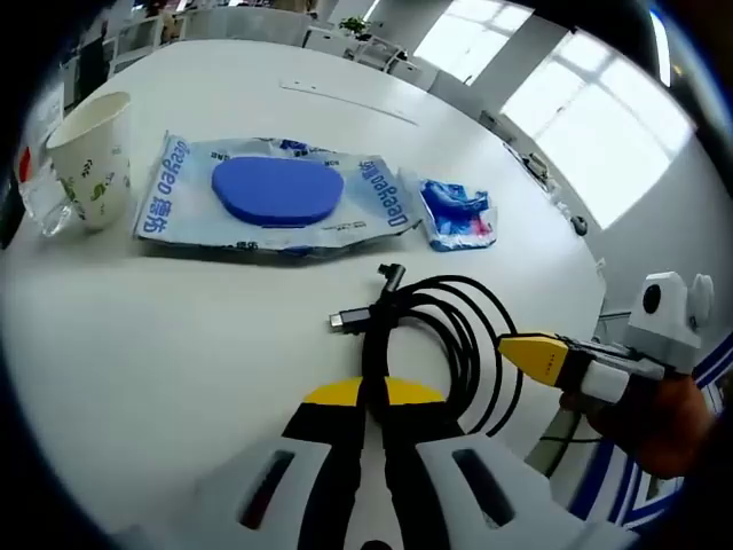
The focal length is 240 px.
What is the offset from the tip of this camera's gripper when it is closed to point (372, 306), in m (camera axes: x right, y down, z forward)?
(0.002, -0.030, 0.024)

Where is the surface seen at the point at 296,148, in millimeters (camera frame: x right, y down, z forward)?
(-73, -118, 200)

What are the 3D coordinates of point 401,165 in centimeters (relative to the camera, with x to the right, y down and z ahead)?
(3.6, -13.8, 28.8)

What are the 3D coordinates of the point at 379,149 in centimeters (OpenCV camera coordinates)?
(0.8, -16.0, 28.6)

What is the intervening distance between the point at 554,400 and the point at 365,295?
0.890ft

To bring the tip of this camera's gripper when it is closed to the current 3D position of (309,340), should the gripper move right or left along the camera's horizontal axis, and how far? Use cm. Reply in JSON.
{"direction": "left", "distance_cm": 3.3}

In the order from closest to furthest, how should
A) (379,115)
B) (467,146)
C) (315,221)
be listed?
1. (315,221)
2. (379,115)
3. (467,146)

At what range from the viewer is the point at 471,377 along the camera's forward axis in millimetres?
156

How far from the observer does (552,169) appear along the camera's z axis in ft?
5.750

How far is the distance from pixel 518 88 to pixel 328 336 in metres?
3.170

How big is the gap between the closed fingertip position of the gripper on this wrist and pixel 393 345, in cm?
3.1

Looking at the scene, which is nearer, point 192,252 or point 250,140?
point 192,252

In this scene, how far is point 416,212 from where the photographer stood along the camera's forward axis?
0.641 feet

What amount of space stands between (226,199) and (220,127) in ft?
0.420

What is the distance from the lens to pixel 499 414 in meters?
0.160

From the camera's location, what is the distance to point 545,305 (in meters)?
0.297

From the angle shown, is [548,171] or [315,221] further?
[548,171]

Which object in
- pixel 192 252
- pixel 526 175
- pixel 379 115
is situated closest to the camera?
pixel 192 252

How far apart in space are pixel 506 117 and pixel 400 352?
2989 millimetres

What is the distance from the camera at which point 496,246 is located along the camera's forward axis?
296 millimetres

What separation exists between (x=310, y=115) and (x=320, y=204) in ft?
0.627

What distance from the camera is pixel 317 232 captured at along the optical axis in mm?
160

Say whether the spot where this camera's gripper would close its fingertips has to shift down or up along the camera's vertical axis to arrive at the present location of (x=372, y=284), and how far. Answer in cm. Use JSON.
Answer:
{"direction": "up", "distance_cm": 4.2}

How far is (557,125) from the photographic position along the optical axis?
1590 mm

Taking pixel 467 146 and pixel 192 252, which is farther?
pixel 467 146

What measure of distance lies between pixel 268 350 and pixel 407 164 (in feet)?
0.910

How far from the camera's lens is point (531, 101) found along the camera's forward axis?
1.723m
